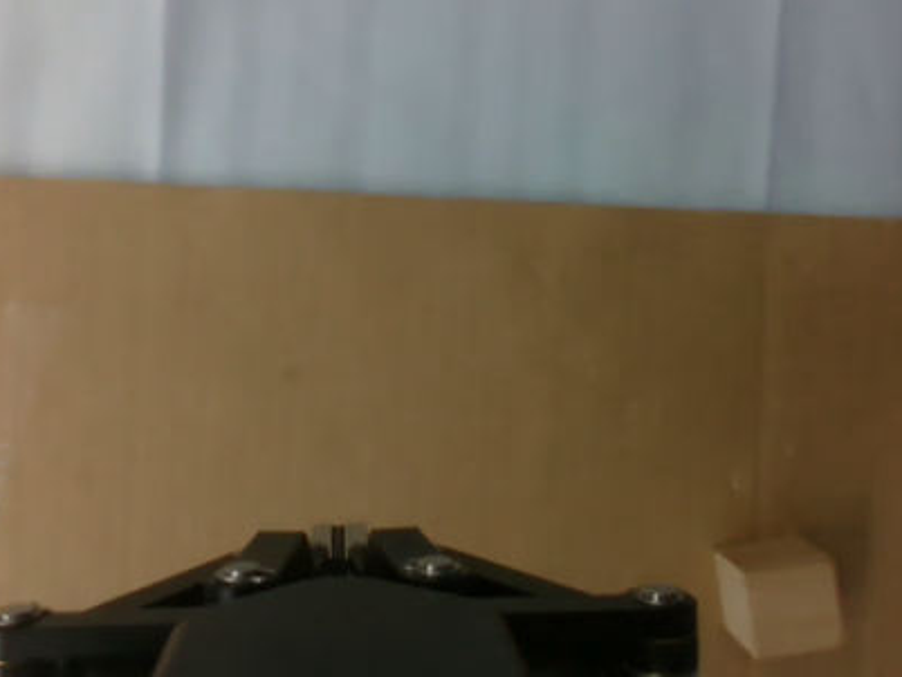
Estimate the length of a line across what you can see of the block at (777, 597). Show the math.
True size ≈ 3.6 cm
Opposite edges: (723, 605), (834, 589)
Apparent size = √((834 − 723)² + (605 − 589)²) = 112 px
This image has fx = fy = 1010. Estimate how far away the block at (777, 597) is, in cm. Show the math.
Distance = focal length × true size ÷ apparent size = 1010 × 3.6 ÷ 112 = 32.5 cm
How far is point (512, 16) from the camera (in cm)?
35.7
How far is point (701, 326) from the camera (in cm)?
35.5
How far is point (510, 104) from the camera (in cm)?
35.7
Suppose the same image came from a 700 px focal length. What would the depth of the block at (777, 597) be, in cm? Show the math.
Distance = focal length × true size ÷ apparent size = 700 × 3.6 ÷ 112 = 22.5 cm
